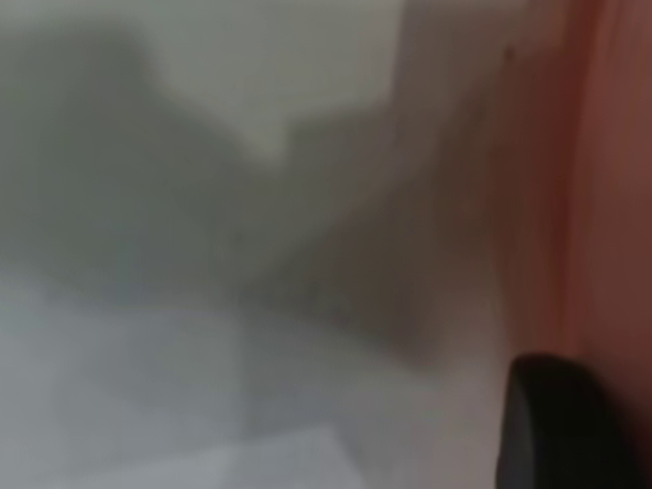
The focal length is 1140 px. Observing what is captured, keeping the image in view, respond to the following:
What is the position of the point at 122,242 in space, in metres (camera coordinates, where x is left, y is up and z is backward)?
(0.021, 0.000, -0.117)

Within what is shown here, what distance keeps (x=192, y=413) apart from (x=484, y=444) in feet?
0.15

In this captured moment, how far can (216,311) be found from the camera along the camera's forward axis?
4.98 inches

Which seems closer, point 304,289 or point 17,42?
point 17,42

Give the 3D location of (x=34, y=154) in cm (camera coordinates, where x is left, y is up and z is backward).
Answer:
(2.8, 0.9, -10.9)

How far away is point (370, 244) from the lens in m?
0.14

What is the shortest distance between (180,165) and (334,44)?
0.02m

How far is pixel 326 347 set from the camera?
0.14m

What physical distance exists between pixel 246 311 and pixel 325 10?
0.113 feet

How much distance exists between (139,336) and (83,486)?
0.057 feet

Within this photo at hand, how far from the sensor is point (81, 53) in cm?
10.8

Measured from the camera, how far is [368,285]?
0.449 ft

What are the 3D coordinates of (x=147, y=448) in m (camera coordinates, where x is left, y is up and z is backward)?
(0.020, -0.022, -0.127)

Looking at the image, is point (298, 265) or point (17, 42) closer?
point (17, 42)

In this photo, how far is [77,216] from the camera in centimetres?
11.4

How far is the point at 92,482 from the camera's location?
12.4cm

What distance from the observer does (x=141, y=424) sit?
12.5 centimetres

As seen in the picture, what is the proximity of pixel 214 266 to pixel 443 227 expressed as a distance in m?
0.03

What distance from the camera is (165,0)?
0.11 metres
